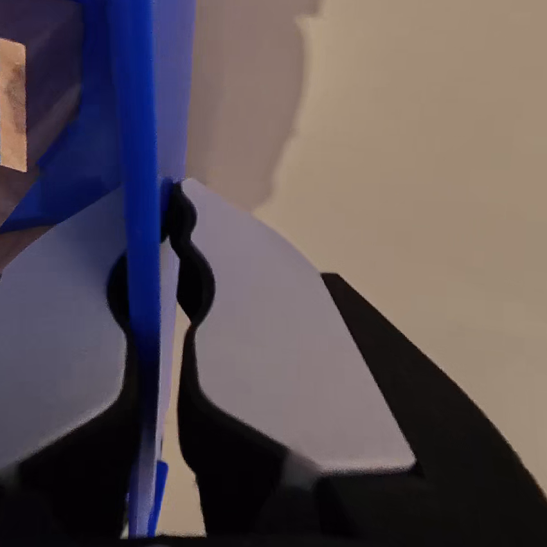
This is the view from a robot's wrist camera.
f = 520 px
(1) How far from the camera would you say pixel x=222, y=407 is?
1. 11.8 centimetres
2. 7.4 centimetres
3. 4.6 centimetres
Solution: 2
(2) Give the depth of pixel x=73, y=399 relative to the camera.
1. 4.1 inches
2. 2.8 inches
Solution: 2
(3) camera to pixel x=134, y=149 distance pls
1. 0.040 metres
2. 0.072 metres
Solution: 2
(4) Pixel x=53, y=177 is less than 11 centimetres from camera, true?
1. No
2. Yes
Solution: 1
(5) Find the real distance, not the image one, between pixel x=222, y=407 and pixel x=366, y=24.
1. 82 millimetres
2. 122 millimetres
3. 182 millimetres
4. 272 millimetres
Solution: 3
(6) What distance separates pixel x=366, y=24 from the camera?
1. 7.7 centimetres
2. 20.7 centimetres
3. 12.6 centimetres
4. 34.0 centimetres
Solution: 2
